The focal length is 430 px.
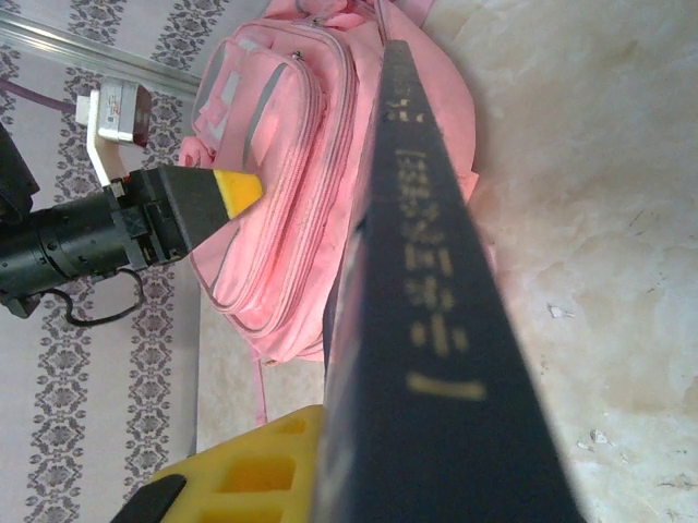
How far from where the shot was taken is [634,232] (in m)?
0.23

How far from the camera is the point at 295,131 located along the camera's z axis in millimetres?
305

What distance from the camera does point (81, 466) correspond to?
68.9 cm

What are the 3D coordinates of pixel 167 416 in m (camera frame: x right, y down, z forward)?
(-0.337, 0.285, 0.776)

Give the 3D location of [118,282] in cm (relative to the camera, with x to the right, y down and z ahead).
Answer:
(-41.8, 3.9, 76.1)

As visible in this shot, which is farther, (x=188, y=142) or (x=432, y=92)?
(x=188, y=142)

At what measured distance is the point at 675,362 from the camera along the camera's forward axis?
0.21 meters

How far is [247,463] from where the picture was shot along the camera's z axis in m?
0.07

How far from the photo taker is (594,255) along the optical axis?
244mm

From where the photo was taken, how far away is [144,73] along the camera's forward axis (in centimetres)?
81.8

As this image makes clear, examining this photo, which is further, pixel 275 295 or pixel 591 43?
pixel 275 295

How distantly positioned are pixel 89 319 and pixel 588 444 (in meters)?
0.76

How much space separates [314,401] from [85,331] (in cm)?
48.9

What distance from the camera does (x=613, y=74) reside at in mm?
244

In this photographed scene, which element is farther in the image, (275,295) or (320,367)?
(320,367)

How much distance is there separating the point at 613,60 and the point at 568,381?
18.9 centimetres

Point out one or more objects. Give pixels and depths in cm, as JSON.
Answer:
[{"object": "white bracket", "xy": [109, 136], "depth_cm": 29.9}]

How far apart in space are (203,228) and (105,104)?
0.11 m
